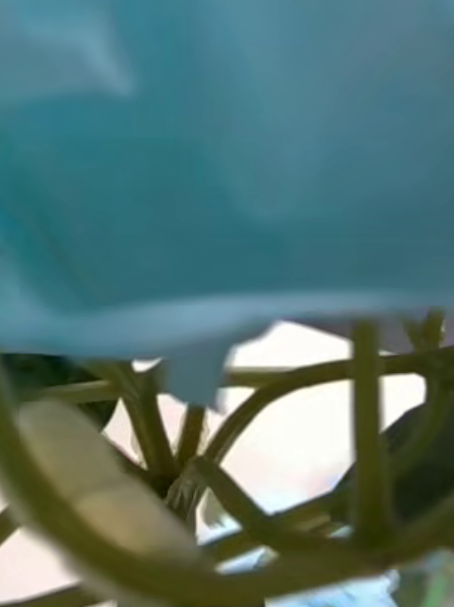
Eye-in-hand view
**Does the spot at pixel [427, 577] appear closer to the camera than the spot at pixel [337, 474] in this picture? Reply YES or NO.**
YES

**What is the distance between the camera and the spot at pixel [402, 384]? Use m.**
About 0.518 meters from the camera.

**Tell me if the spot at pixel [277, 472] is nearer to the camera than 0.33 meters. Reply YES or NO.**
NO

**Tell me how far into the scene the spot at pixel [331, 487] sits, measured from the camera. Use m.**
Maybe 0.456 meters.

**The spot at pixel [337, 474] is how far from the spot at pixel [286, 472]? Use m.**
Best guess: 0.040 meters.

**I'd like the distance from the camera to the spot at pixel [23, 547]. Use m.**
0.462 meters, roughly.

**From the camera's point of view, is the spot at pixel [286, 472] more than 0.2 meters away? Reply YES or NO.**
YES

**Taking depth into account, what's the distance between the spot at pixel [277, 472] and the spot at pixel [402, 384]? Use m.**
Just about 0.134 meters.

